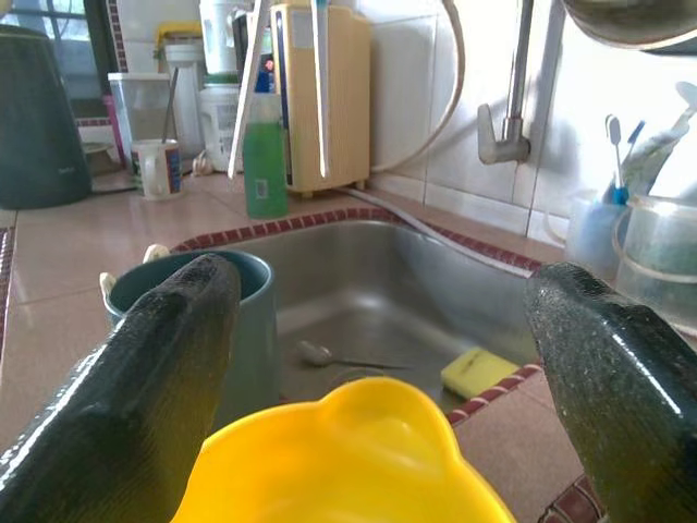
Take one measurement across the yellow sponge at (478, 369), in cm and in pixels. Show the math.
Actual size ~ 7.4 cm
Opposite edges: (449, 389), (499, 356)
Size in pixels = sqrt((499 - 449)**2 + (389 - 356)**2) = 60 px
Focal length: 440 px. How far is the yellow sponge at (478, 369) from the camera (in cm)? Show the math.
Depth = focal length * actual size / size in pixels = 440 * 7.4 / 60 = 54.3 cm
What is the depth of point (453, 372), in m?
0.522
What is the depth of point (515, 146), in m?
0.535
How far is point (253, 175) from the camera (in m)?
0.622
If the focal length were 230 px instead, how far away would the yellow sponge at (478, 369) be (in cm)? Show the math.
Depth = focal length * actual size / size in pixels = 230 * 7.4 / 60 = 28.4 cm
